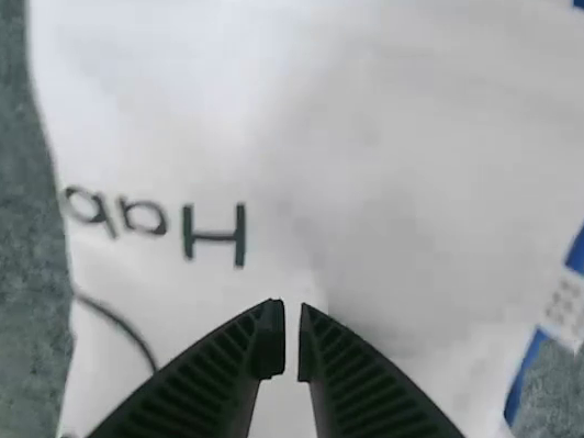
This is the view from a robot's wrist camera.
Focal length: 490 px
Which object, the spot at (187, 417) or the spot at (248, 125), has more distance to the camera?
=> The spot at (248, 125).
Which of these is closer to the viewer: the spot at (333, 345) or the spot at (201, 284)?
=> The spot at (333, 345).
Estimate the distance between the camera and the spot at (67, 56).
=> Around 16.3 cm.
